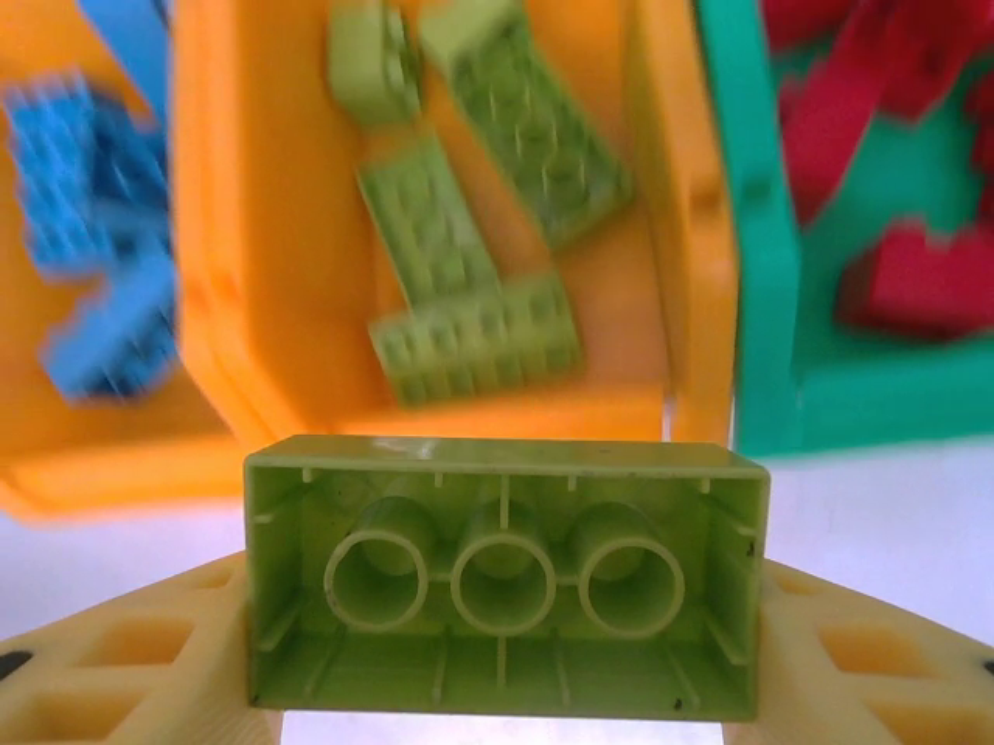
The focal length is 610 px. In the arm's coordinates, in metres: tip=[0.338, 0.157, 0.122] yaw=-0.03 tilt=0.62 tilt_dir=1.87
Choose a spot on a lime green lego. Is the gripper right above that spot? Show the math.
Lime green lego: pixel (525, 578)
Going straight down, the gripper lands at: (502, 590)
Gap right in the image ≈ 0.006 m
Gap up in the image ≈ 0.005 m
Image right, in the arm's axes = (cos(yaw), sin(yaw)) = (cos(-0.03), sin(-0.03)) = (1.000, -0.030)
Image up, in the arm's axes = (-sin(yaw), cos(yaw)) = (0.030, 1.000)
Move = gap right × image right + gap up × image up = 0.006 × (1.000, -0.030) + 0.005 × (0.030, 1.000) = (0.006, 0.005) m
Goal = tip + move = (0.338, 0.157) + (0.006, 0.005) = (0.344, 0.162) m
Length of the move = √(0.006² + 0.005²) = 0.008 m
Lined up (within 0.02 m)? 0.008 < 0.02, so yes
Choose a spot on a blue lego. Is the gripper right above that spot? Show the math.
Blue lego: pixel (115, 349)
Going straight down, the gripper lands at: (502, 590)
Gap right in the image ≈ -0.156 m
Gap up in the image ≈ 0.053 m
Image right, in the arm's axes = (cos(yaw), sin(yaw)) = (cos(-0.03), sin(-0.03)) = (1.000, -0.030)
Image up, in the arm's axes = (-sin(yaw), cos(yaw)) = (0.030, 1.000)
Move = gap right × image right + gap up × image up = -0.156 × (1.000, -0.030) + 0.053 × (0.030, 1.000) = (-0.154, 0.058) m
Goal = tip + move = (0.338, 0.157) + (-0.154, 0.058) = (0.184, 0.215) m
Length of the move = √((-0.154)² + 0.058²) = 0.165 m
Lined up (within 0.02 m)? 0.165 ≥ 0.02, so no
